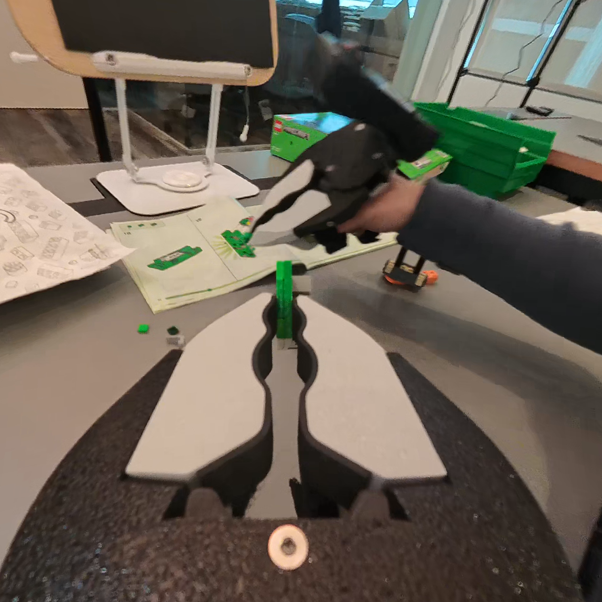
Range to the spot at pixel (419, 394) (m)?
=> 0.082 m.
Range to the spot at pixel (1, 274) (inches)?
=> 10.6 in.
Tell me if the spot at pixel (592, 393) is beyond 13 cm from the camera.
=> Yes.
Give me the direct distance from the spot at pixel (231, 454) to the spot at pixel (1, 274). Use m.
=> 0.326 m.
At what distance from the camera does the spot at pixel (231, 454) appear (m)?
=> 0.064 m.
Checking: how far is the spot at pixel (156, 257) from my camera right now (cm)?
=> 37.7 cm.
